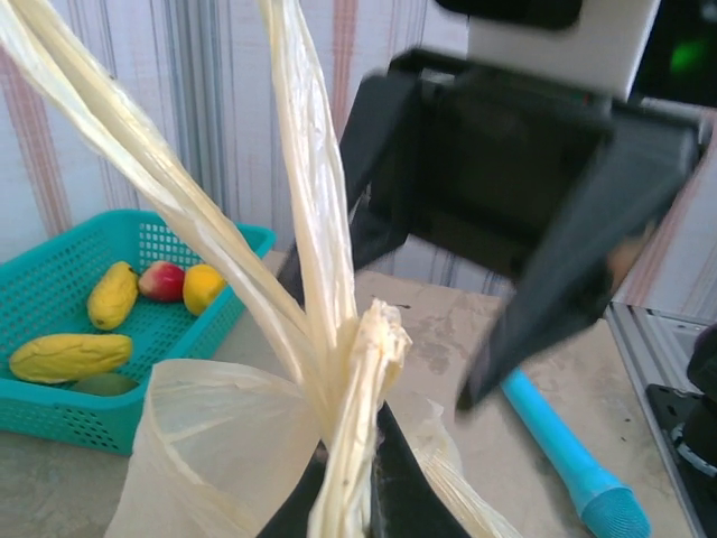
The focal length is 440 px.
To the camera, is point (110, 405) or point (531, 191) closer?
point (531, 191)

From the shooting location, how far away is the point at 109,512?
1.163 ft

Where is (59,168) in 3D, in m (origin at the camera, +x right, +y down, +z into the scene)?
(-0.377, -0.125, 0.553)

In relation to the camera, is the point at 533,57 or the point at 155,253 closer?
the point at 533,57

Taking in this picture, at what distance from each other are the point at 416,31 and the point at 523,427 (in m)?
0.552

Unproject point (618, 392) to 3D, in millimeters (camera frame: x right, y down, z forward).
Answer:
(324, 155, 529)

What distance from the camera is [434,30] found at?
63.0 cm

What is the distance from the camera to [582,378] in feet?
1.796

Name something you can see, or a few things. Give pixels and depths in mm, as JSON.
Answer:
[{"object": "teal basket", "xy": [56, 418], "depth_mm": 364}]

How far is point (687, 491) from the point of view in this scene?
0.415 m

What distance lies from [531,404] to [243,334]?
1.170 feet

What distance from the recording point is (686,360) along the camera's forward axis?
1.953 feet

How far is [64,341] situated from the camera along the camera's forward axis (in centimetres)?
46.3

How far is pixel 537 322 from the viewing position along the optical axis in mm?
104

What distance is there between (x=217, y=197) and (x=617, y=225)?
0.812 m

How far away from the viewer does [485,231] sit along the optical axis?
0.508 ft

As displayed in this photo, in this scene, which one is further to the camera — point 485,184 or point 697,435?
point 697,435

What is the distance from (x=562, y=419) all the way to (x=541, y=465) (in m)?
0.077
